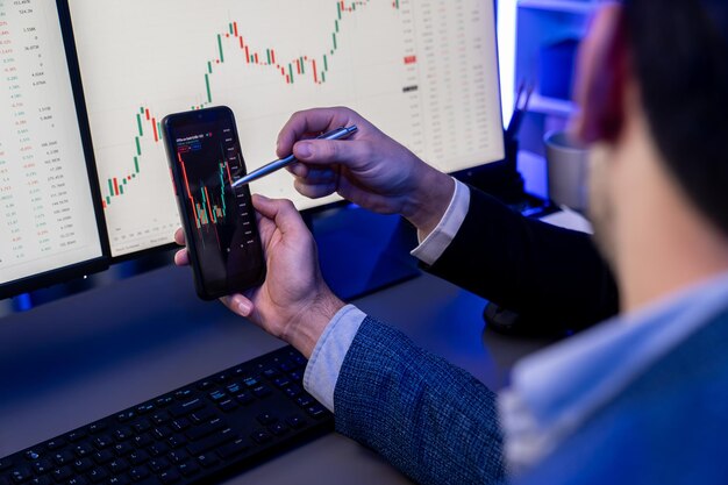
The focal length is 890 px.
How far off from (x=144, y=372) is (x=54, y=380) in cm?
9

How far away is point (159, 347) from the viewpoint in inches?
38.8

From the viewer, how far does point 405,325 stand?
1007 mm

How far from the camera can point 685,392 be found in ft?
1.15

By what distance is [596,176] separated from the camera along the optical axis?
0.44m

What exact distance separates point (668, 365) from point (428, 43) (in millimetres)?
759

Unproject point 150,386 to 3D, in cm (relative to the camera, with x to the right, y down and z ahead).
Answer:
(-22, 15, 91)

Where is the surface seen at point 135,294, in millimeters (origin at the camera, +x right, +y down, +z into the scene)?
(-275, 63, 1074)

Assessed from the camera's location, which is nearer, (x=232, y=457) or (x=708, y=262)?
(x=708, y=262)

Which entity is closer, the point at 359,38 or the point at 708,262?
the point at 708,262

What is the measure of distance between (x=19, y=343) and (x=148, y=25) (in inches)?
15.0

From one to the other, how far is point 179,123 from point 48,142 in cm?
13

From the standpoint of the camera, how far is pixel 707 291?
1.17ft

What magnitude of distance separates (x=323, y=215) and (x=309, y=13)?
0.23 metres

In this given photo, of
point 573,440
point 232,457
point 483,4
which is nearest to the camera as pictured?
point 573,440

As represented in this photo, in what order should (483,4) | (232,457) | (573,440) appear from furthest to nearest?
(483,4) > (232,457) > (573,440)

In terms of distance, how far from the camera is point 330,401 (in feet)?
2.62

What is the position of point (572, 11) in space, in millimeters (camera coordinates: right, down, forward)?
(308, -341, 1318)

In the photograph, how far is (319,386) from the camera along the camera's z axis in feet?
2.64

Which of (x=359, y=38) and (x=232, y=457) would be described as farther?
(x=359, y=38)

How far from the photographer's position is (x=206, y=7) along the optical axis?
3.01 feet

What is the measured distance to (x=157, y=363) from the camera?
954mm

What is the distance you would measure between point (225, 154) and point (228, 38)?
15cm
